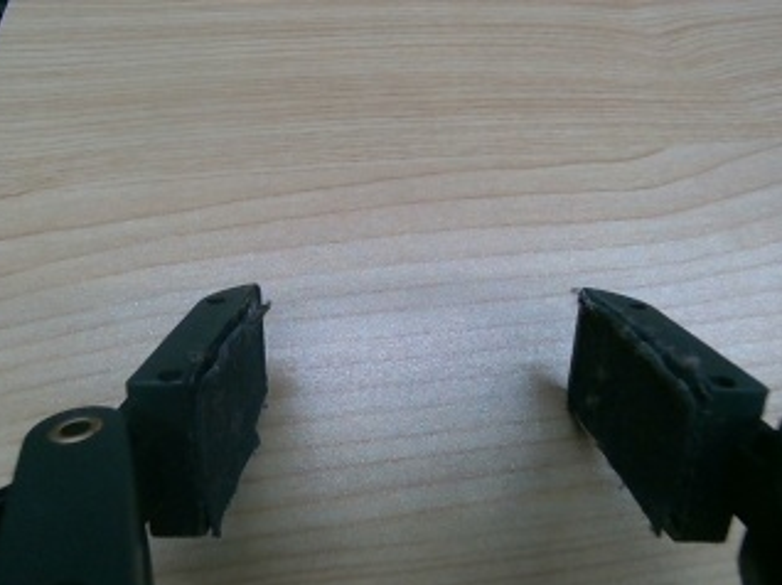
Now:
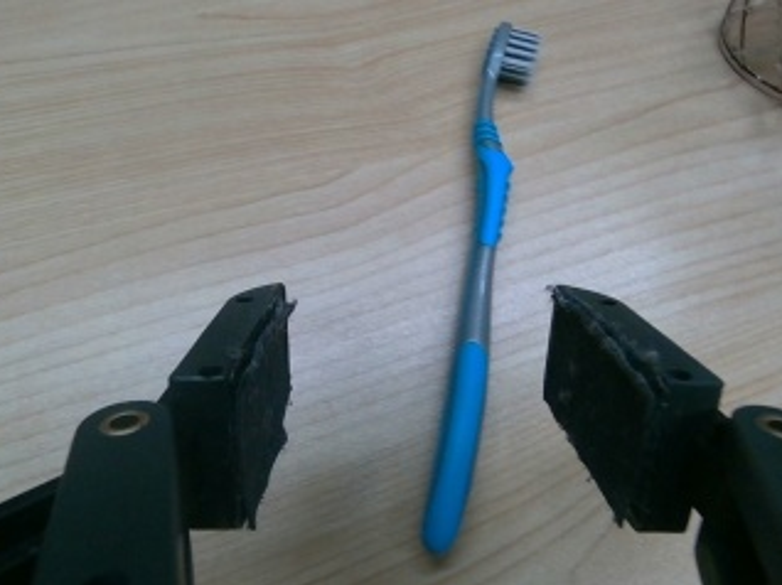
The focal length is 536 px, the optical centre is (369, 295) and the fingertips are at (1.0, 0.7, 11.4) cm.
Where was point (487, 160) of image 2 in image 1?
out of view
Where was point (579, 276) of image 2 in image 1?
out of view
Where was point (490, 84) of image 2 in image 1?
out of view
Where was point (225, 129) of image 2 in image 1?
[503, 80]
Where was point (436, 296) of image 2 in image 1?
out of view
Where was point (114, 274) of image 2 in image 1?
[378, 221]
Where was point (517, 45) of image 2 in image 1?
out of view
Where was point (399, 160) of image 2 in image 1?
[722, 146]
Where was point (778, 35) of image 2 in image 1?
out of view
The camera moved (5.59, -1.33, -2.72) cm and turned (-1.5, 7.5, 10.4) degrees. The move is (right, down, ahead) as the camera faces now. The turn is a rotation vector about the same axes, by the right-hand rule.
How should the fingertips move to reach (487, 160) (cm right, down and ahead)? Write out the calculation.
In image 1: out of view, so can't triangulate
Depth ~ 16.6 cm
Right of the camera = (x - centre x) * depth / focal length = (487 - 369) * 16.6 / 536 = 3.7 cm
Down from the camera = (y - centre y) * depth / focal length = (160 - 295) * 16.6 / 536 = -4.2 cm
From the fingertips = (right, down, depth) - fingertips = (3.7, -4.2, 16.6) - (1.0, 0.7, 11.4) = (2.7, -4.9, 5.2) cm
Between the fingers? no
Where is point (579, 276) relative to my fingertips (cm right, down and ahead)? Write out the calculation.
In image 1: out of view, so can't triangulate
Depth ~ 15.8 cm
Right of the camera = (x - centre x) * depth / focal length = (579 - 369) * 15.8 / 536 = 6.2 cm
Down from the camera = (y - centre y) * depth / focal length = (276 - 295) * 15.8 / 536 = -0.6 cm
From the fingertips = (right, down, depth) - fingertips = (6.2, -0.6, 15.8) - (1.0, 0.7, 11.4) = (5.2, -1.3, 4.4) cm
Between the fingers? no
